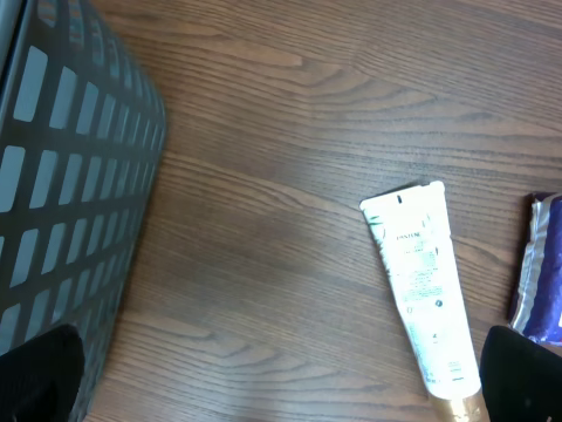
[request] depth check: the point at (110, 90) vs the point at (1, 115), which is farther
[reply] The point at (110, 90).
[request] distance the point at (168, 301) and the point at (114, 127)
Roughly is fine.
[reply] 22 cm.
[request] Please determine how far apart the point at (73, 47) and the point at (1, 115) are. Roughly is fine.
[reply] 5 cm.
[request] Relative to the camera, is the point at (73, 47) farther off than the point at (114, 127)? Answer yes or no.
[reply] No.
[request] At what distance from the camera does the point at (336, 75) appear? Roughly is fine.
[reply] 36 cm.
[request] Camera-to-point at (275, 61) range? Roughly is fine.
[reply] 36 cm.
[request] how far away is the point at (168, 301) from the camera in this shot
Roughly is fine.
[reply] 38 cm.
